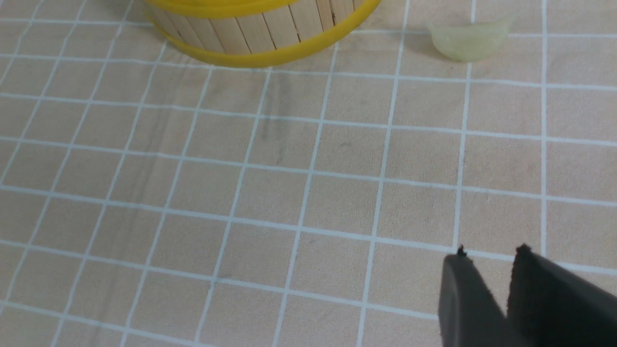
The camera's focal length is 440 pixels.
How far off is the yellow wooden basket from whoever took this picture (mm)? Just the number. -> 314
